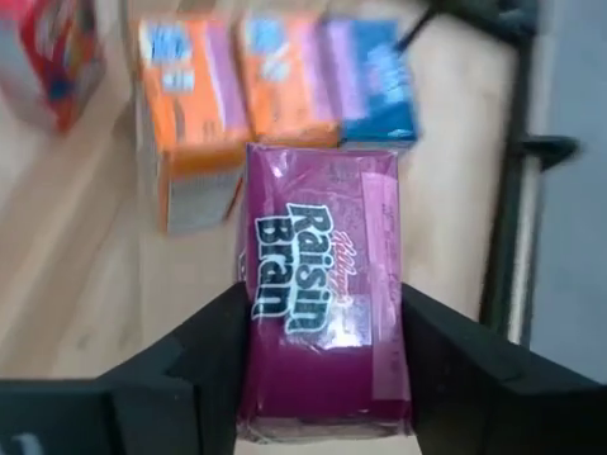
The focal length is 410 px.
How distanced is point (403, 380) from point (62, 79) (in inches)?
11.62

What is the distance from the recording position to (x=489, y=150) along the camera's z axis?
440 mm

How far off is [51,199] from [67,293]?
0.240 ft

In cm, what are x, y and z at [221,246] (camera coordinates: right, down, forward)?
(-5.9, 1.4, 28.8)

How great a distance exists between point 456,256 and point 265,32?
0.278m

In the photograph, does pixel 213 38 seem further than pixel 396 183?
Yes

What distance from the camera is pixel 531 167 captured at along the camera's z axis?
432 millimetres

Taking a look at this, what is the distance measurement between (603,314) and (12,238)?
5.624 ft

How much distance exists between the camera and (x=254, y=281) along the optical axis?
89 millimetres

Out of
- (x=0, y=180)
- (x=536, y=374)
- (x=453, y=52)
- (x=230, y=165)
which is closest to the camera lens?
(x=536, y=374)

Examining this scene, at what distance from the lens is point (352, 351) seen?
8.8 centimetres

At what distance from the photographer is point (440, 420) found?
78 millimetres

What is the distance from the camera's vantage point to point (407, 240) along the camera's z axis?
377 millimetres

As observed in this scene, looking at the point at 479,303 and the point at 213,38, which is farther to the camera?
the point at 479,303

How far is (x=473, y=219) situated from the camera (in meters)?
0.406

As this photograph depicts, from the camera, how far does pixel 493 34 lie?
486 millimetres

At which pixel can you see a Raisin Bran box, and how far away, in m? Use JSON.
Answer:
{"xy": [321, 298], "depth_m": 0.090}

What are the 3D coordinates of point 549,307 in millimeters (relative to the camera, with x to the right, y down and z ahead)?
(802, 262, 1386)
